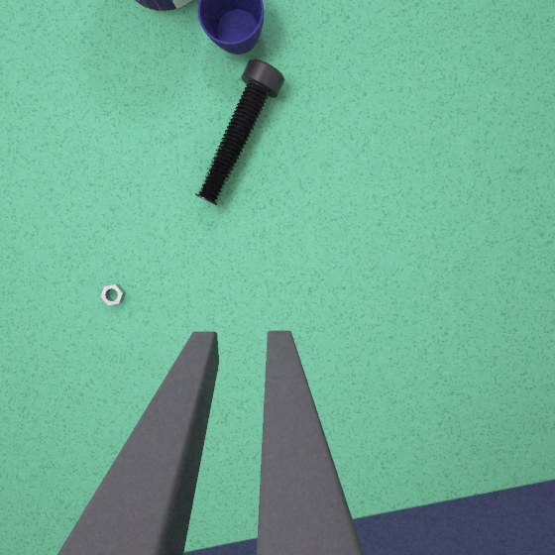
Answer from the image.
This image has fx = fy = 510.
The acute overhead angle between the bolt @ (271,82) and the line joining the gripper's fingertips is 63°.
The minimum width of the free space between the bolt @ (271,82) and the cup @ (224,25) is 0.9 cm.
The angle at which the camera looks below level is 85°.
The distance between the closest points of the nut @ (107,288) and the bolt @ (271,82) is 9.9 cm.
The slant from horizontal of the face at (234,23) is 0°.
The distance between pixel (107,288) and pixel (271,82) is 20.8 cm.
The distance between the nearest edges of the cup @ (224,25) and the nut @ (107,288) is 20.3 cm.
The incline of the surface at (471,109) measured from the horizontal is 0°.
